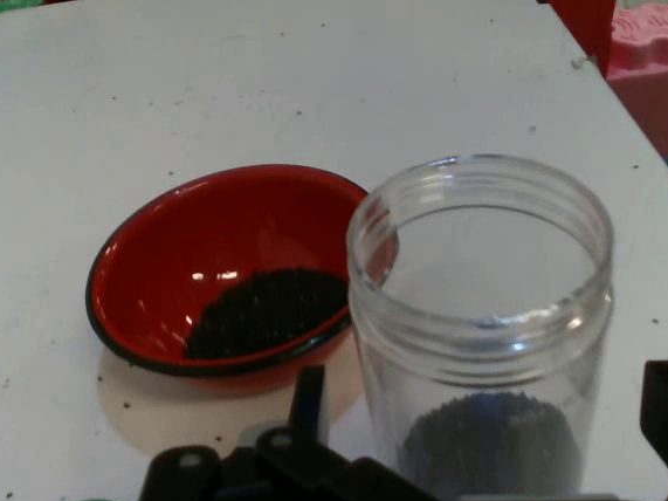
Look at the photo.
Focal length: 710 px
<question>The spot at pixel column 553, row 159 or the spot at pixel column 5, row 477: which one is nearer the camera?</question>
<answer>Weighing the spot at pixel column 553, row 159 against the spot at pixel column 5, row 477 for camera distance, the nearer is the spot at pixel column 5, row 477.</answer>
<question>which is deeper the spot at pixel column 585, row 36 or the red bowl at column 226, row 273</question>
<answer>As for the spot at pixel column 585, row 36 and the red bowl at column 226, row 273, the farther away is the spot at pixel column 585, row 36.</answer>
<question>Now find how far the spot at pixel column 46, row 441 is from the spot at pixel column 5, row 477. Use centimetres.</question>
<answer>The spot at pixel column 5, row 477 and the spot at pixel column 46, row 441 are 2.4cm apart.</answer>
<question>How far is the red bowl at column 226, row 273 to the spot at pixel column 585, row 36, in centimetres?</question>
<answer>The vector from the red bowl at column 226, row 273 to the spot at pixel column 585, row 36 has a length of 72.5cm.</answer>
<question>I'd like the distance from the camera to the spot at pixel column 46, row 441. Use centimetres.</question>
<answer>The spot at pixel column 46, row 441 has a depth from the camera of 36.2cm.</answer>
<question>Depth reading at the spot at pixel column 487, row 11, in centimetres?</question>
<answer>Relative to the camera, the spot at pixel column 487, row 11 sits at a depth of 66.0cm.</answer>
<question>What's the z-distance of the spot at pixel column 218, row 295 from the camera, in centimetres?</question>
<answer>The spot at pixel column 218, row 295 appears at a camera distance of 41.3cm.</answer>
